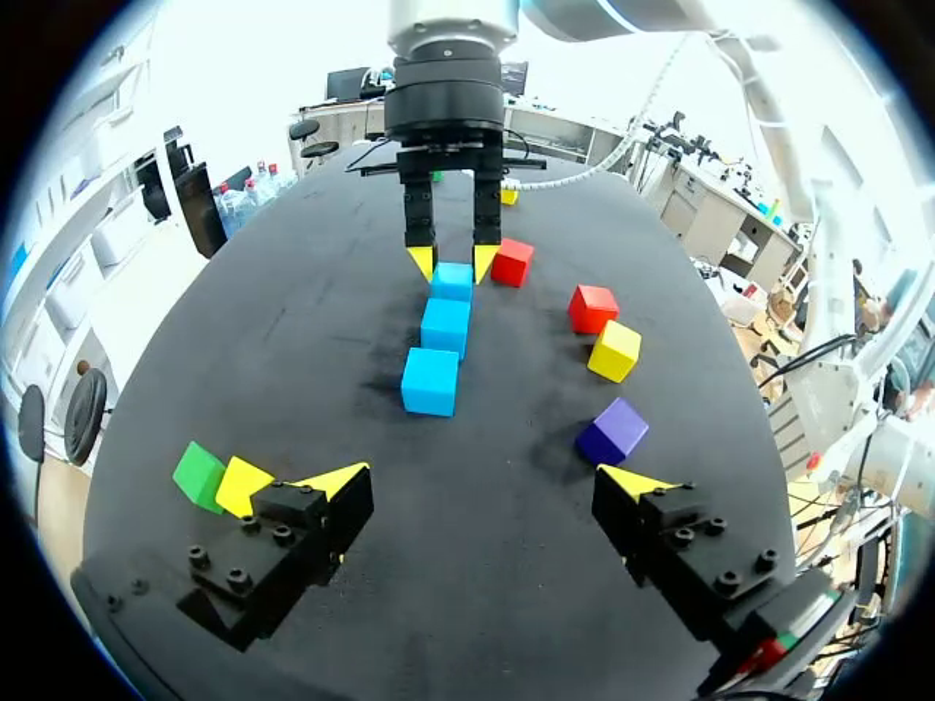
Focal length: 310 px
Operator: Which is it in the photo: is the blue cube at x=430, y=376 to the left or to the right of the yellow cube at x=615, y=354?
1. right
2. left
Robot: 2.
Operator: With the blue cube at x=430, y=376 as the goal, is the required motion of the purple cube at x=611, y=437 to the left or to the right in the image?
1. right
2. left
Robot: 2.
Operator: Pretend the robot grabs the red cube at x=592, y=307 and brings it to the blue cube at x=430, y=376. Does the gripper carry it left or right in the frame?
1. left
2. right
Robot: 1.
